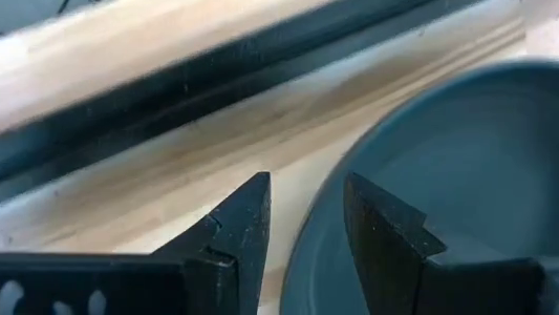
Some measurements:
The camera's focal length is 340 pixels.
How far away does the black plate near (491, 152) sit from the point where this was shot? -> 15.6 centimetres
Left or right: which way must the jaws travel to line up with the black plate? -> right
